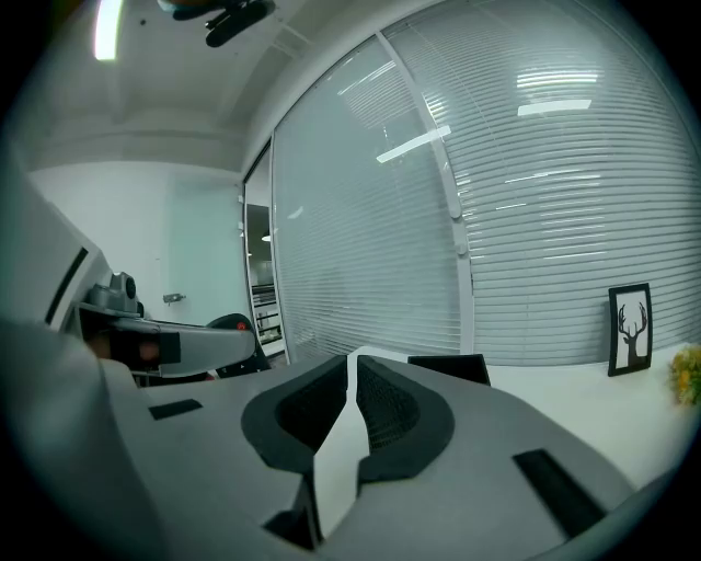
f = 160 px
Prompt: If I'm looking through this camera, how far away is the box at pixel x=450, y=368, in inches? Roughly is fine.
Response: Approximately 10 in.

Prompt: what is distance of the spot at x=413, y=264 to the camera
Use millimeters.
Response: Approximately 510 mm.

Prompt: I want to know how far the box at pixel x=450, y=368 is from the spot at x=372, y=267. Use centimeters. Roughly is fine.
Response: I get 43 cm.

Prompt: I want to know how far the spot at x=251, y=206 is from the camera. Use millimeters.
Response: Close to 1868 mm.

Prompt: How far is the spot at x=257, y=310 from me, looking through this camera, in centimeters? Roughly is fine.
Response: It's 187 cm away.

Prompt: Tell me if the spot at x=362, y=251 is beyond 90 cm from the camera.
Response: no

